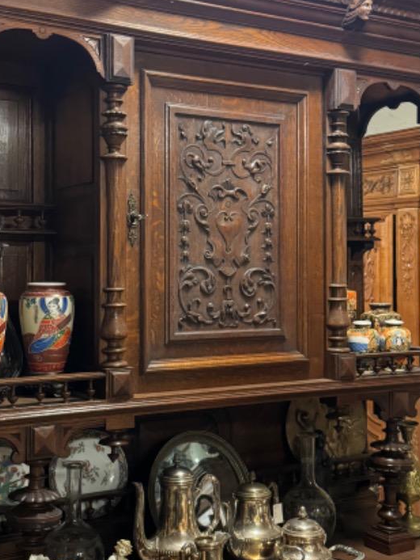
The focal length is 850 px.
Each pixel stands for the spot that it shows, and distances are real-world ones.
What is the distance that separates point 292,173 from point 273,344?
42 centimetres

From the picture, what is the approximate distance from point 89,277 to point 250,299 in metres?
0.40

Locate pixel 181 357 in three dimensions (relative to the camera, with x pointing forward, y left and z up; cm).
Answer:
(191, 6, -17)

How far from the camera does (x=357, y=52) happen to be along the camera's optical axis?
2.16 meters

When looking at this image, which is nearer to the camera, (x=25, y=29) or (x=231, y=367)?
(x=25, y=29)

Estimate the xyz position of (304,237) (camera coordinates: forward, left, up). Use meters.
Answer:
(2.10, -0.23, 0.11)

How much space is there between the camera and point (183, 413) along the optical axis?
2.23 meters

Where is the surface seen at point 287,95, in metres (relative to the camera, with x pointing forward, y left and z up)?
(2.07, -0.19, 0.45)

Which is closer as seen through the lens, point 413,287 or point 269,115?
point 269,115

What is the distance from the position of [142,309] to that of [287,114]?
2.05ft

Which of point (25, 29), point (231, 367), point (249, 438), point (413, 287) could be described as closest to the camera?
point (25, 29)

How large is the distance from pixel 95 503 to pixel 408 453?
850 millimetres

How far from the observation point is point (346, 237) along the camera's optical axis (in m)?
2.16

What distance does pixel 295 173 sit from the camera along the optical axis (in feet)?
6.85

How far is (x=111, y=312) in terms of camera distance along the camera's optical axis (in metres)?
1.76

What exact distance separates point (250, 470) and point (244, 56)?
1110mm

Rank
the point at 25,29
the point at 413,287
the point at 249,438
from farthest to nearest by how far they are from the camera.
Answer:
1. the point at 413,287
2. the point at 249,438
3. the point at 25,29

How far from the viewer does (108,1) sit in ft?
5.81

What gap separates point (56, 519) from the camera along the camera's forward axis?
1.78 m

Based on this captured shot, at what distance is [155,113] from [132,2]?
0.80 ft

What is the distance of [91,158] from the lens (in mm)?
1848

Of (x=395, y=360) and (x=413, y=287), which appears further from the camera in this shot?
(x=413, y=287)

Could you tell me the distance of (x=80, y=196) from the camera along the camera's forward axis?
75.5 inches
